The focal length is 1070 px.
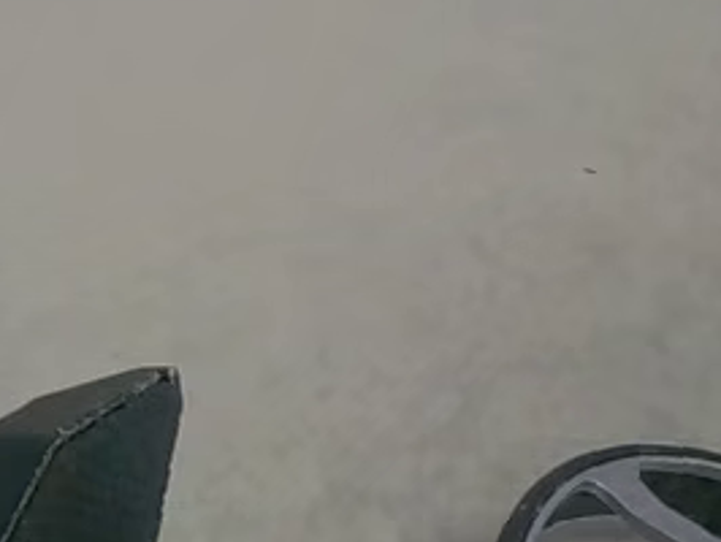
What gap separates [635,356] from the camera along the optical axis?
189mm

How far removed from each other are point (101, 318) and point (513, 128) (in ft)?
0.362

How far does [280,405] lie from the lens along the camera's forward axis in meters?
0.177

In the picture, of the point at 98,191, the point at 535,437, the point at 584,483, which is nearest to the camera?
the point at 584,483

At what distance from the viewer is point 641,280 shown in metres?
0.207

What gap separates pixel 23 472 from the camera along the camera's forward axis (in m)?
0.073

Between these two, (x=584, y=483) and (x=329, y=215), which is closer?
(x=584, y=483)

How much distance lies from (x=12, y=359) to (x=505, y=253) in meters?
0.093

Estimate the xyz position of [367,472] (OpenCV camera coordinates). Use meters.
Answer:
(0.001, 0.031, 0.165)

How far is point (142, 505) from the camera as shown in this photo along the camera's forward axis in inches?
3.81

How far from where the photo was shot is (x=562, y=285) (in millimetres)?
205

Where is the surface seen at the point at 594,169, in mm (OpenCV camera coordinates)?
(52, -23, 239)

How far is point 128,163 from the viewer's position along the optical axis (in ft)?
0.768

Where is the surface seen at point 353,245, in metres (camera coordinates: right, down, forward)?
(-0.001, -0.005, 0.214)

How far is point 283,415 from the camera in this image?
0.573 feet

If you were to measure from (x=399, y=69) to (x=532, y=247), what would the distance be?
0.081 metres

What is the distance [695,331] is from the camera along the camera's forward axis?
0.640 ft

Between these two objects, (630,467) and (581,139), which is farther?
(581,139)

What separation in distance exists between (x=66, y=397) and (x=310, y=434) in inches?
3.25

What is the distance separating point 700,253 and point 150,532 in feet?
0.484

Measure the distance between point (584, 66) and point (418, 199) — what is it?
0.080m

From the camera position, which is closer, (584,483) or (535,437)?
(584,483)

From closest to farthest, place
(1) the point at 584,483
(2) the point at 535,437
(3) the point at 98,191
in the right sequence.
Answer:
(1) the point at 584,483 < (2) the point at 535,437 < (3) the point at 98,191
